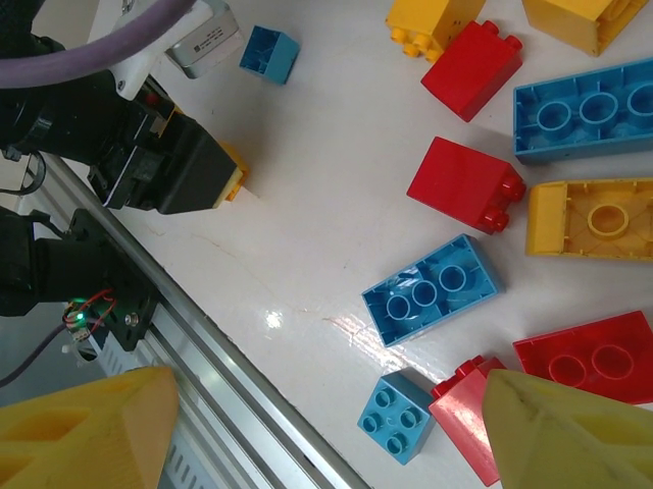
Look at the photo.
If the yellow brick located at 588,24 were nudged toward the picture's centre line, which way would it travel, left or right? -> left
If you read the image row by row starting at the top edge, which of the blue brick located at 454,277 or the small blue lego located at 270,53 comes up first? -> the small blue lego
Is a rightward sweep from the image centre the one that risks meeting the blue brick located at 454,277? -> yes
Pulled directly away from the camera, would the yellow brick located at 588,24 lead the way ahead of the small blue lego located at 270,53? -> no
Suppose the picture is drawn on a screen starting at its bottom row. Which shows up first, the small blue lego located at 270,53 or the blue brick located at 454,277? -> the blue brick
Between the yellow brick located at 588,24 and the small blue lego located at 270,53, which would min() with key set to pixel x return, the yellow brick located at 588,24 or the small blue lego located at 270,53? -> the small blue lego
